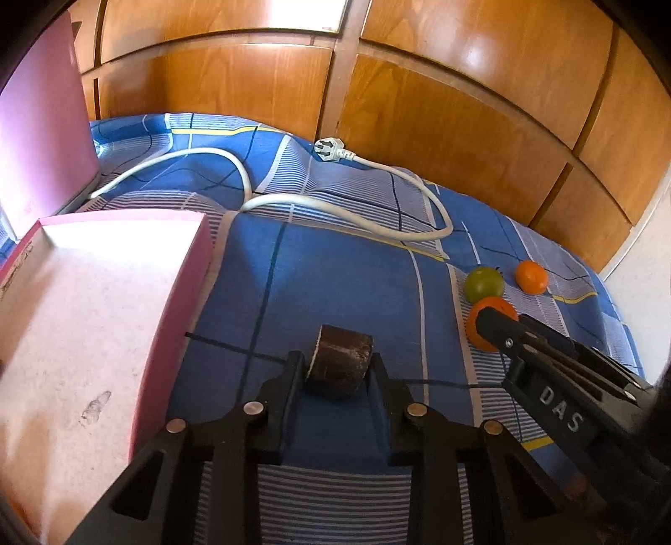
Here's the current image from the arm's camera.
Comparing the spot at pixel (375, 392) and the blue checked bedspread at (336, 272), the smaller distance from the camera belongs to the spot at pixel (375, 392).
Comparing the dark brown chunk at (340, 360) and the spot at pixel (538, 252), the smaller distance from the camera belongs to the dark brown chunk at (340, 360).
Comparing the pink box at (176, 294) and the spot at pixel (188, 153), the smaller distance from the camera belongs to the pink box at (176, 294).
